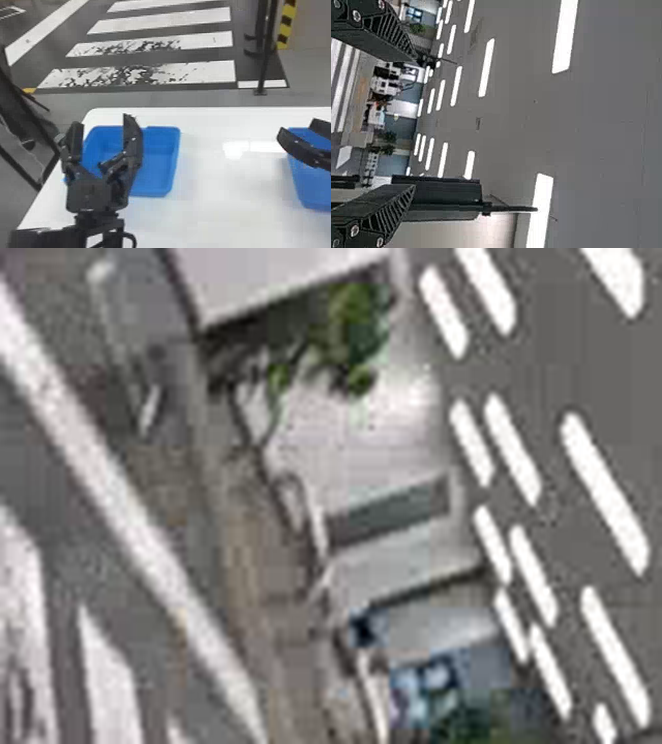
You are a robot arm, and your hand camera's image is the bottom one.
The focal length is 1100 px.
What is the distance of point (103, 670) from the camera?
401.9 cm

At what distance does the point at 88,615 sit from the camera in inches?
160.13

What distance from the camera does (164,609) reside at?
17.506ft

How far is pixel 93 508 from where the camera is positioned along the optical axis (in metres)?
4.711
